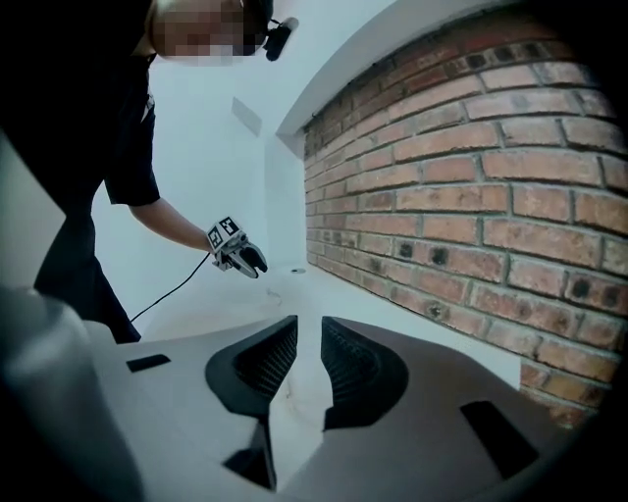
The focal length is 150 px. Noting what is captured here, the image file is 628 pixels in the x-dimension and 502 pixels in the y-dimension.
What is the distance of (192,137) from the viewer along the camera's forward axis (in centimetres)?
55.8

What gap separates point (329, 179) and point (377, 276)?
39.3cm

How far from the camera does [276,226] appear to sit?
2.310ft

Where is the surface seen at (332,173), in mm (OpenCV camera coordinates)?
(81, -278, 522)

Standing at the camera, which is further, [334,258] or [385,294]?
[334,258]

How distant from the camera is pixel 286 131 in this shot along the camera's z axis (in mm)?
613

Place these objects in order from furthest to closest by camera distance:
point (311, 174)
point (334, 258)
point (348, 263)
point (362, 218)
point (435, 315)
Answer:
point (311, 174) → point (334, 258) → point (348, 263) → point (362, 218) → point (435, 315)

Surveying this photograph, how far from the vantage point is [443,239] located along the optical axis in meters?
0.238

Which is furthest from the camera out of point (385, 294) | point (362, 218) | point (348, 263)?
point (348, 263)

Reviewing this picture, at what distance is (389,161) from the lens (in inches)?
12.57

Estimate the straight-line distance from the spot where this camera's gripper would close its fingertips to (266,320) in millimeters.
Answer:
263

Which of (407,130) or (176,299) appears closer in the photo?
(407,130)

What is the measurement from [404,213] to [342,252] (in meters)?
0.256

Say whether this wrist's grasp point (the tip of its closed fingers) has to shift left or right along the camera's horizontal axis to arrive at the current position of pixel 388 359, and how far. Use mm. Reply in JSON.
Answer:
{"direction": "right", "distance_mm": 42}

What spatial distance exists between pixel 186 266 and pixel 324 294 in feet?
2.154

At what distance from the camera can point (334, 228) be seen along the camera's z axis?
0.551 meters

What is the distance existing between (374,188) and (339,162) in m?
0.191

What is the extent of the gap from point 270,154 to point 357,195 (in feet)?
1.605

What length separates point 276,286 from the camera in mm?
504

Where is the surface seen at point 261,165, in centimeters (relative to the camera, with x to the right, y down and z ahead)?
(-24.0, -40.0, 65.5)

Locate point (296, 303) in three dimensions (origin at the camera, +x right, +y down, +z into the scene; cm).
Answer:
(-3.8, 15.7, 39.6)

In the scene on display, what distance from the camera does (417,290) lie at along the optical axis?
0.294 meters

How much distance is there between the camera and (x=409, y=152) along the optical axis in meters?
0.268

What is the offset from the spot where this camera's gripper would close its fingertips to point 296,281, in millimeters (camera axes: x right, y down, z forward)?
(-45, 77, 435)

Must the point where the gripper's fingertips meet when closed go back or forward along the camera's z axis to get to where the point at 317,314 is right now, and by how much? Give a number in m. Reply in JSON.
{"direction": "forward", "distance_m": 0.239}

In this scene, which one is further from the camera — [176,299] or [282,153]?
[282,153]

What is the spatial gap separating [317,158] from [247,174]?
1.213 ft
